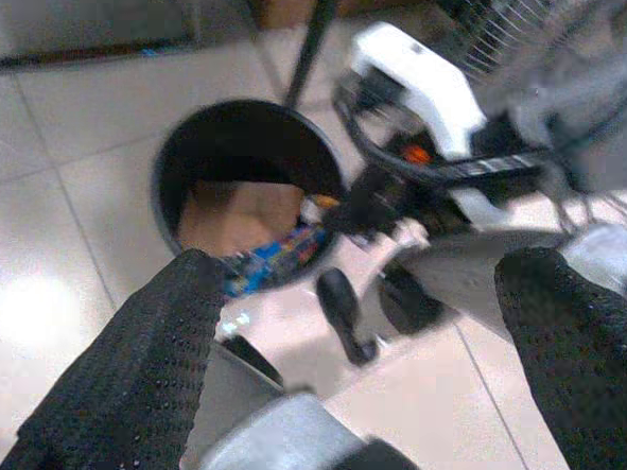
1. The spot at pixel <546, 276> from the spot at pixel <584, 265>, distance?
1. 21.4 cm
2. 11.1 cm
1
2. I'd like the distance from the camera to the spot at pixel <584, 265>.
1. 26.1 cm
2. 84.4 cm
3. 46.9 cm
1
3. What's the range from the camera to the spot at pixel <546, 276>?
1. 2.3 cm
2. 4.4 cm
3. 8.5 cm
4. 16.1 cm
3
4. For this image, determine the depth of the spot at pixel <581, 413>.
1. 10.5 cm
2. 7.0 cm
2
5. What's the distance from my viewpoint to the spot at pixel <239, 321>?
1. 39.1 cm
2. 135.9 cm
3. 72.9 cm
3
